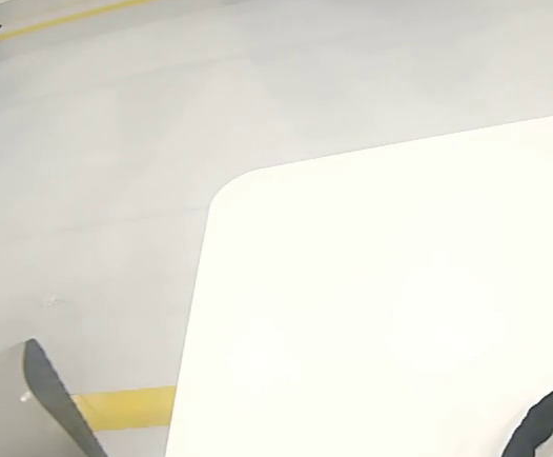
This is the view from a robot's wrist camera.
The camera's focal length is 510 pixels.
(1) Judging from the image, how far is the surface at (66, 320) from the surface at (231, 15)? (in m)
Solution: 1.74
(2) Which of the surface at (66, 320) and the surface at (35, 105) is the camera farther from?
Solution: surface at (35, 105)
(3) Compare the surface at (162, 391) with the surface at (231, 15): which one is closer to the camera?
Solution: surface at (162, 391)
